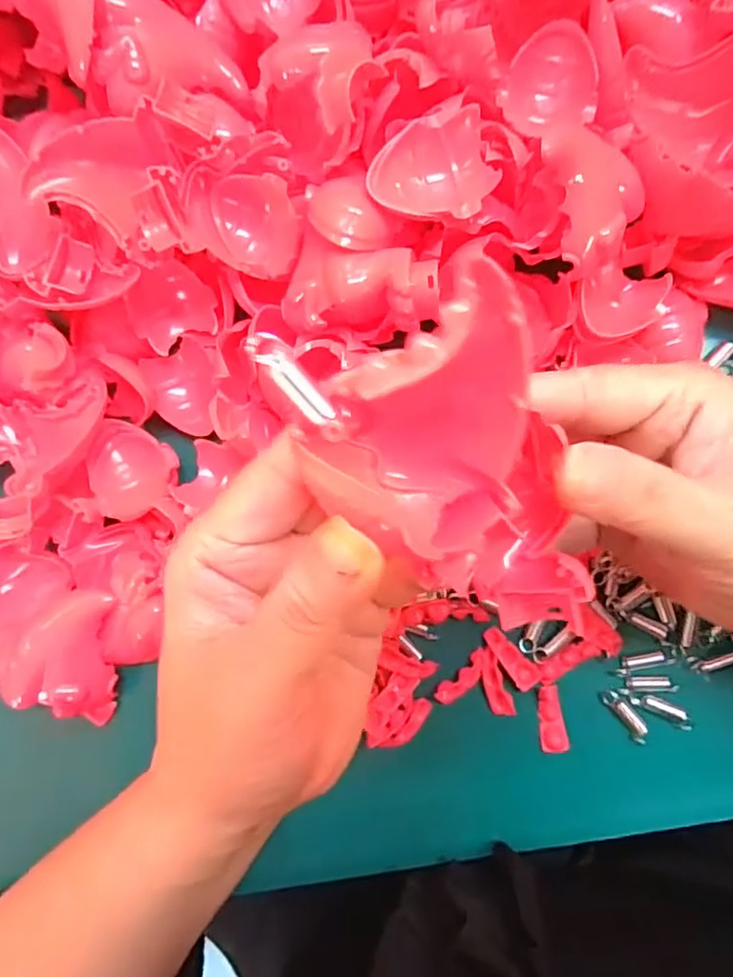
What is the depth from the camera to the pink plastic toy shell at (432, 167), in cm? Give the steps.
Edges: (365, 177), (500, 176)
Physical size across the view ≈ 5.2 cm
Size in the image = √((500 − 365)² + (177 − 176)²) = 135 px
Focal length ≈ 580 px
Distance = focal length × physical size ÷ size in the image = 580 × 5.2 ÷ 135 = 22.3 cm
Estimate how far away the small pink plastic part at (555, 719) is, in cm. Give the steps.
Edges: (542, 686), (557, 754)
Physical size across the view ≈ 3.1 cm
Size in the image = √((557 − 542)² + (754 − 686)²) = 70 px
Distance = focal length × physical size ÷ size in the image = 580 × 3.1 ÷ 70 = 25.7 cm
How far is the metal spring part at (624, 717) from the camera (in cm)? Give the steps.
Edges: (604, 692), (645, 742)
Physical size across the view ≈ 2.8 cm
Size in the image = √((645 − 604)² + (742 − 692)²) = 65 px
Distance = focal length × physical size ÷ size in the image = 580 × 2.8 ÷ 65 = 25.0 cm
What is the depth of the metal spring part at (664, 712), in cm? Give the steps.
Edges: (631, 696), (691, 725)
Physical size across the view ≈ 2.9 cm
Size in the image = √((691 − 631)² + (725 − 696)²) = 67 px
Distance = focal length × physical size ÷ size in the image = 580 × 2.9 ÷ 67 = 25.1 cm
